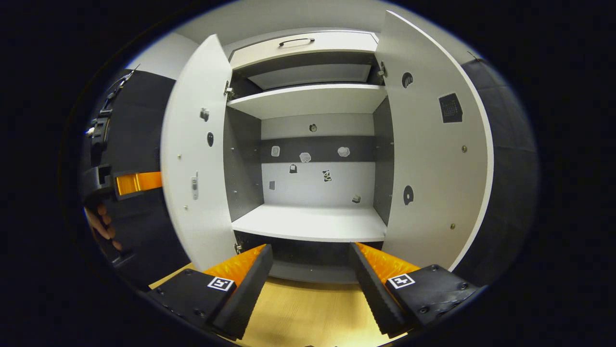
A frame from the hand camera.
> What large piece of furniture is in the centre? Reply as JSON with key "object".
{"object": "cabinet"}
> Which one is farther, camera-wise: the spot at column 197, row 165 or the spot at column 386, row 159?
spot at column 386, row 159
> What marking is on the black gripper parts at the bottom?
Each has a small square black-and-white marker on it.
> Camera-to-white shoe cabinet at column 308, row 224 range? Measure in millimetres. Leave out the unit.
458
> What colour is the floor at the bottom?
Yellowish tan
